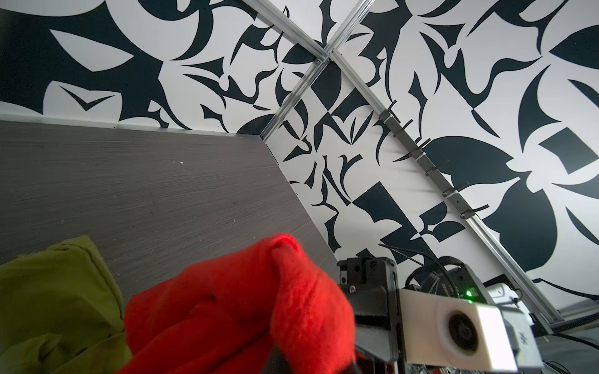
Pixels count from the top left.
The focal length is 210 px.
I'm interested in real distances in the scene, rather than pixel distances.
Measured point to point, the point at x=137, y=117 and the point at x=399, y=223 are 34 inches apart.
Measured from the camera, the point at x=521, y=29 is 21 inches away.
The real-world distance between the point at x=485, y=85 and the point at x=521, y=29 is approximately 6 inches.
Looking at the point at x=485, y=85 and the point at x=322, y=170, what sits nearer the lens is the point at x=485, y=85.
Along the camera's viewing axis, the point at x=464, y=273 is 8 inches out.
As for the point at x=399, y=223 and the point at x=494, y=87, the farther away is the point at x=399, y=223.
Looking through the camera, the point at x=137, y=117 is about 22 inches away.
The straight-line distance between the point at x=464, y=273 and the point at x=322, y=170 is 27 inches.
